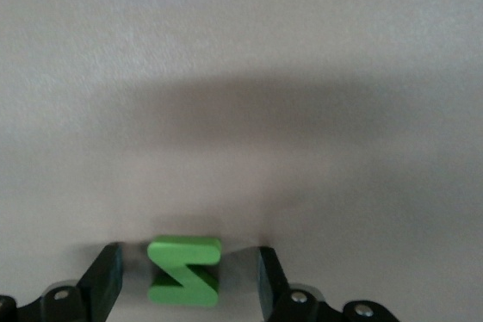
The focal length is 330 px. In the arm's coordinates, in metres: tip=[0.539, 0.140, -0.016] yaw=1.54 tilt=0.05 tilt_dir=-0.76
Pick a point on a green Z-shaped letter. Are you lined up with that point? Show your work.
Green Z-shaped letter: at (184, 270)
Spot straight below the gripper: (189, 271)
Gap right in the image ≈ 0.001 m
Gap up in the image ≈ 0.011 m
Image right, in the arm's axes = (cos(yaw), sin(yaw)) = (cos(1.54), sin(1.54)) = (0.031, 1.000)
Image up, in the arm's axes = (-sin(yaw), cos(yaw)) = (-1.000, 0.031)
Move = gap right × image right + gap up × image up = 0.001 × (0.031, 1.000) + 0.011 × (-1.000, 0.031) = (-0.011, 0.001) m
Goal = tip + move = (0.539, 0.140) + (-0.011, 0.001) = (0.528, 0.141) m
Length of the move = √((-0.011)² + 0.001²) = 0.011 m
Lined up (within 0.02 m)? 0.011 < 0.02, so yes
